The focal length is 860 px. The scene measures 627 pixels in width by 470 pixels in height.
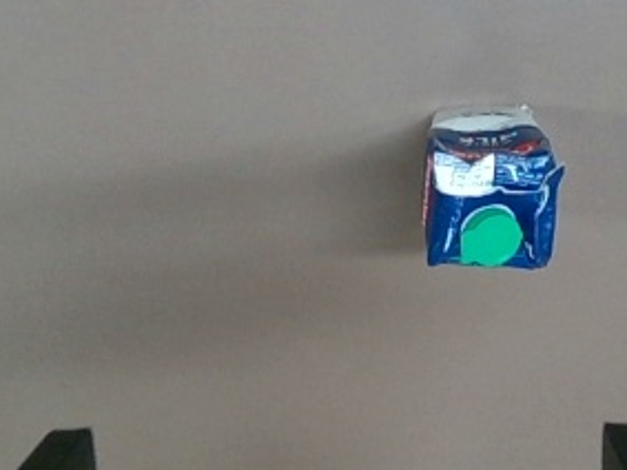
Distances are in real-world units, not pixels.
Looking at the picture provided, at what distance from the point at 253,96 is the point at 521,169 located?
269mm

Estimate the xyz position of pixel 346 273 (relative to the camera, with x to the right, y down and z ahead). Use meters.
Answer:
(0.027, 0.029, 0.682)

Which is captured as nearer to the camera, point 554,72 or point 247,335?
point 554,72

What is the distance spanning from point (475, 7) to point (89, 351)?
0.41 meters

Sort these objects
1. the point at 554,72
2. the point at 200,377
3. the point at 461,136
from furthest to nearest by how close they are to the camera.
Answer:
the point at 200,377
the point at 554,72
the point at 461,136

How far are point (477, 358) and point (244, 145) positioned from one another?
0.25 meters

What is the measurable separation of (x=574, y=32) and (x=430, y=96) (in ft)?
0.39

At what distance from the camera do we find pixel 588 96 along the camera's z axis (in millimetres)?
626

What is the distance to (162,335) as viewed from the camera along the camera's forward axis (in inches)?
28.01

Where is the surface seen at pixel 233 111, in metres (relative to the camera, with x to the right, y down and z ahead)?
(-0.060, -0.095, 0.660)

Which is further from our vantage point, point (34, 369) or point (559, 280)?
point (34, 369)

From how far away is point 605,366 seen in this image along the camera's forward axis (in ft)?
2.22

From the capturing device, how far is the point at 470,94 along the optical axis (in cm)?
63.6

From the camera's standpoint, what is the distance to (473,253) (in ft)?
1.51

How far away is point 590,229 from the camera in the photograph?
65.1 cm

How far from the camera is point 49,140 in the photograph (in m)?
0.68

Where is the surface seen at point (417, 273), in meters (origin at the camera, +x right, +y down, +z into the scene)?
(0.082, 0.029, 0.675)

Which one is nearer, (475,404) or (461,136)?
(461,136)

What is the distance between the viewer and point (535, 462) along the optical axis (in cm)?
70.4

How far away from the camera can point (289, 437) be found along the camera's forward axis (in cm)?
72.1

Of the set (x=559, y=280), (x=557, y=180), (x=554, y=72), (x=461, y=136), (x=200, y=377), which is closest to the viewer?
(x=557, y=180)

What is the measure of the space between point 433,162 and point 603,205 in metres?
0.24
